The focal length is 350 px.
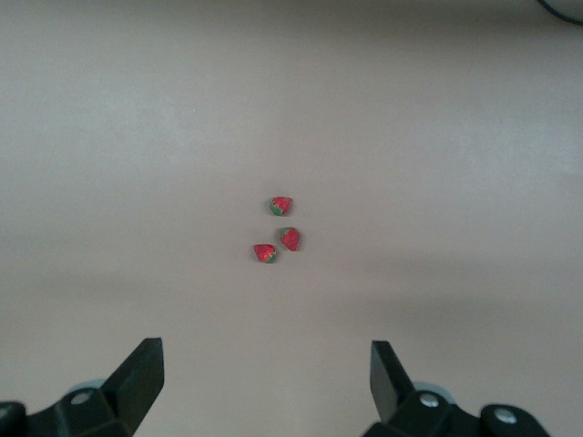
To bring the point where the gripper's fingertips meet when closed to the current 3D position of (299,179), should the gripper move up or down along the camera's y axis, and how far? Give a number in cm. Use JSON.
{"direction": "up", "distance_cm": 12.7}

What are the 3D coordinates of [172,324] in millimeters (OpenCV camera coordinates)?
(-214, 185, 620)

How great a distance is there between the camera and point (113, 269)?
60.7cm

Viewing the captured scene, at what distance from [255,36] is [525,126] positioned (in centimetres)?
46.4

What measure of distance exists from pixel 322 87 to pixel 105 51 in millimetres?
355

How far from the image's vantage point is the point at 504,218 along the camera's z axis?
23.43 inches

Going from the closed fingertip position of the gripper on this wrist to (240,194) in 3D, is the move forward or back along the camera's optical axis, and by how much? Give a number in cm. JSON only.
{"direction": "forward", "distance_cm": 42.8}

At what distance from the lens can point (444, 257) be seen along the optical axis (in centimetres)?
60.4

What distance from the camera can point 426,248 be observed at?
1.977 ft

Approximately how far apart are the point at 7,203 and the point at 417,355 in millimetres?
757

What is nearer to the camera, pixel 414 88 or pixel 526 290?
pixel 414 88

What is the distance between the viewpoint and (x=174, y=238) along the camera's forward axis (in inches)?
23.65

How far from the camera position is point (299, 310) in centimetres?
61.7

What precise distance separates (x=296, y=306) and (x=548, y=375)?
1.553 ft

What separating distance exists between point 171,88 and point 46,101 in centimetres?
20.7

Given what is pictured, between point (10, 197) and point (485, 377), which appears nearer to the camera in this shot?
point (10, 197)

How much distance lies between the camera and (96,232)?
0.599m

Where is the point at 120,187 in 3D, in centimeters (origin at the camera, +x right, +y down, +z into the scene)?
(-29.1, -5.5, 58.9)

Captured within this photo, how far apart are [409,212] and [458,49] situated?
0.272m

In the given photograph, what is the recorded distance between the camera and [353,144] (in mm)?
581

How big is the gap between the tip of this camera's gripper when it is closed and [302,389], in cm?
53.1

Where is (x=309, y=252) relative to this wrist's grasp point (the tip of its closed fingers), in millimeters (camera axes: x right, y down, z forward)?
(37, -4, 441)

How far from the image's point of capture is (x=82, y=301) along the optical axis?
615 mm

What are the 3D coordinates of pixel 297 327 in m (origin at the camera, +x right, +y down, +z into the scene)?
(0.006, 0.189, 0.621)

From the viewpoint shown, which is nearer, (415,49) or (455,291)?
(415,49)
